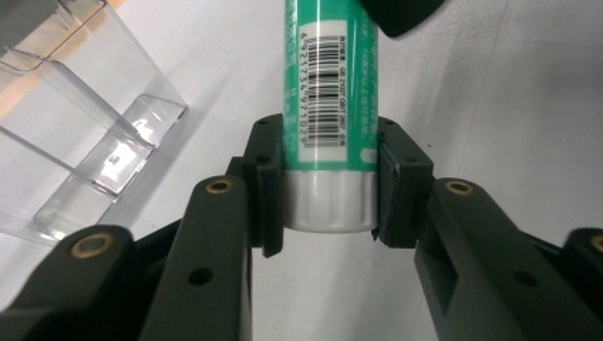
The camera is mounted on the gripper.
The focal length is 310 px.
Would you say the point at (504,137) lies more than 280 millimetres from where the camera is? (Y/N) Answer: N.
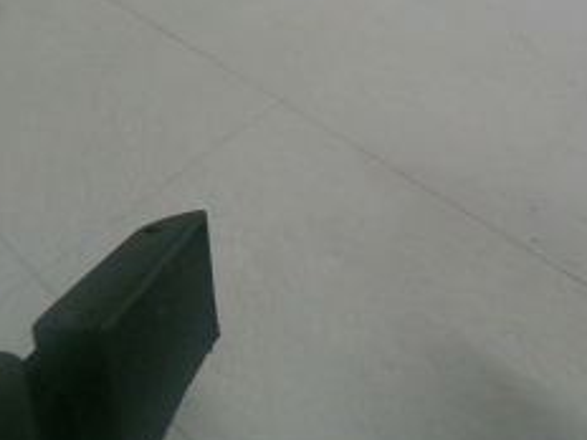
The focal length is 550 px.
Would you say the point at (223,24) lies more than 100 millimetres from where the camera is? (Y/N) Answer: Y.
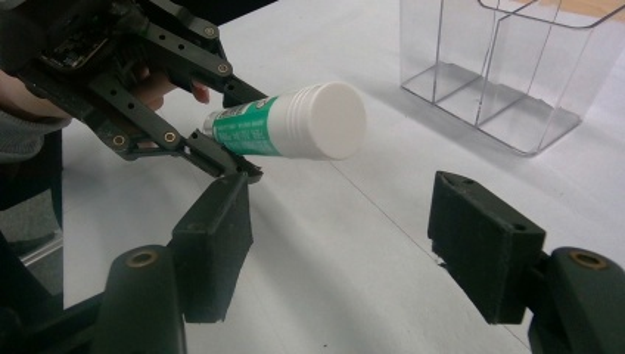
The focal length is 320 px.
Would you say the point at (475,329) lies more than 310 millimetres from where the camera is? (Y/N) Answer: N.
